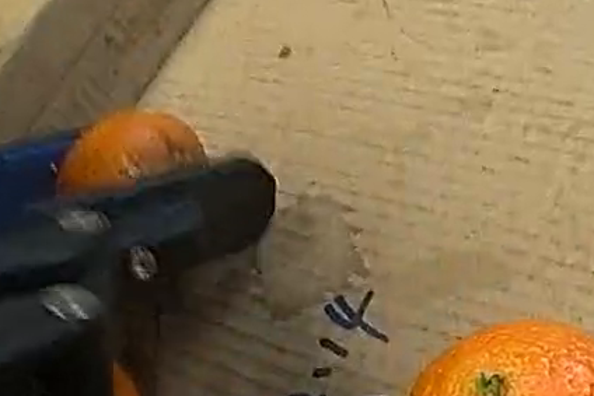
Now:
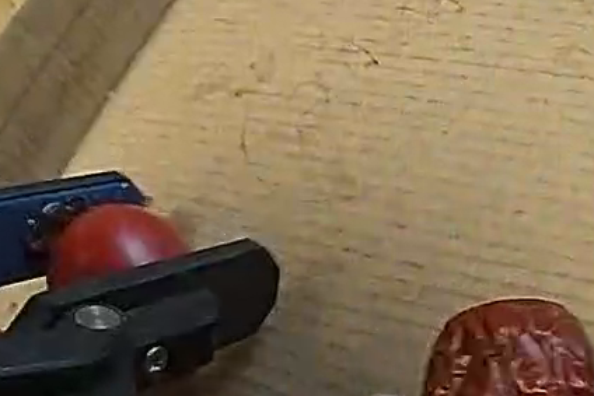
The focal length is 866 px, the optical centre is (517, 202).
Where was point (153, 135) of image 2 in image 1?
out of view
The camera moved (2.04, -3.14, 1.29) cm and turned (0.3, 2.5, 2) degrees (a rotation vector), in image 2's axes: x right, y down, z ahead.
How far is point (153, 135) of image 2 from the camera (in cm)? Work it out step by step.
Match in image 1: out of view, so can't triangulate
Depth by eye ≈ 20.1 cm
